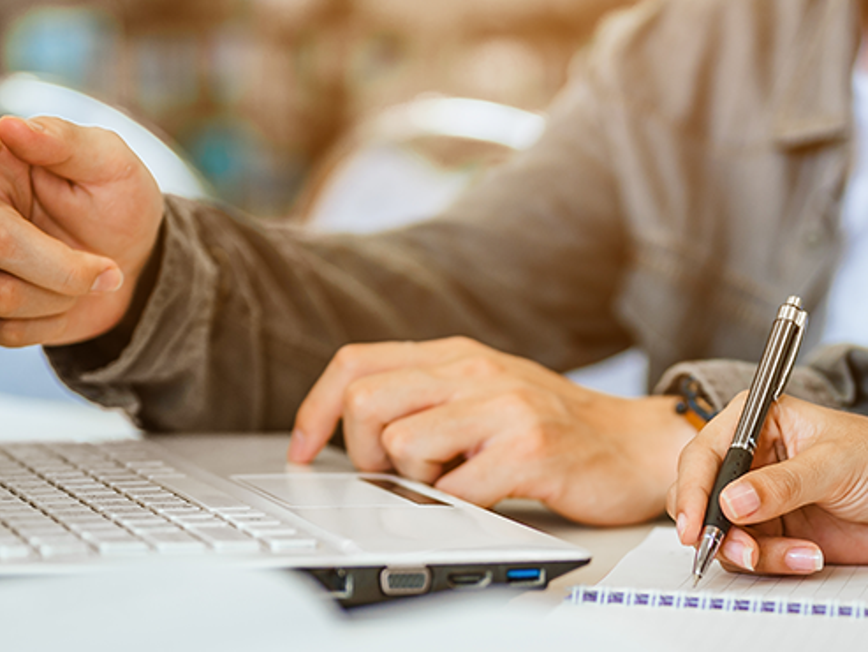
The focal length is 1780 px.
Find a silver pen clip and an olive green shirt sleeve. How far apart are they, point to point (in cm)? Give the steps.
Silver pen clip: at (796, 346), depth ≈ 80.6 cm
Olive green shirt sleeve: at (370, 291), depth ≈ 122.2 cm
Difference in the image plane ≈ 17.4 cm
Depth difference = 122.2 − 80.6 = 41.6 cm
Total distance = √(difference in the image plane² + depth difference²) = √(17.4² + 41.6²) = 45.1 cm
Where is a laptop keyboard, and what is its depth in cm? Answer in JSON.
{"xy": [80, 501], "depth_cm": 79.8}
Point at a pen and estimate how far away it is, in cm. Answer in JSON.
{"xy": [750, 422], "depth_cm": 79.5}
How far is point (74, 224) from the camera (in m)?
0.936
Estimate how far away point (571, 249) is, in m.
1.386
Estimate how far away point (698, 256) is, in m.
1.329
